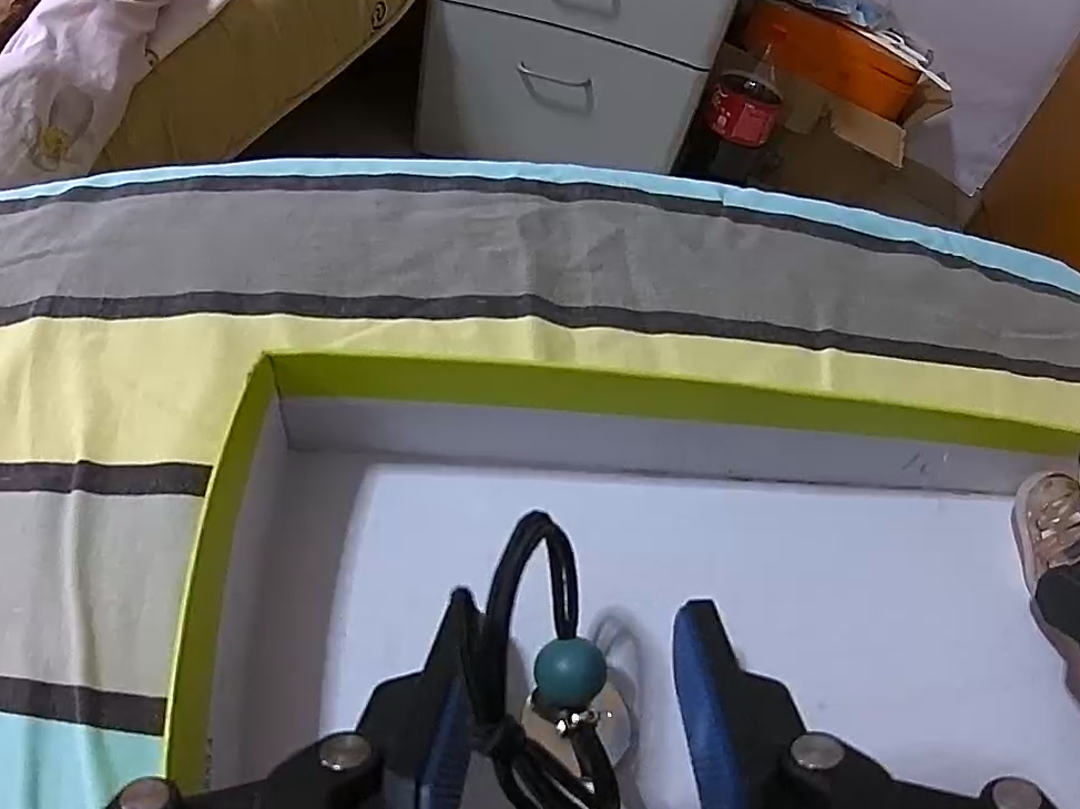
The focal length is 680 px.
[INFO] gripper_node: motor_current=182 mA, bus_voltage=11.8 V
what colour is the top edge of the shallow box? The top edge of the box is lime green.
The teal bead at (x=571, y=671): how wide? 13 mm
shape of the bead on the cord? Round, like a ball
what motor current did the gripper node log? The gripper node logged a motor current of 182 mA.
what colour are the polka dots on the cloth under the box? No polka dots, it's striped
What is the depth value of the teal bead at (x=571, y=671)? 116 mm
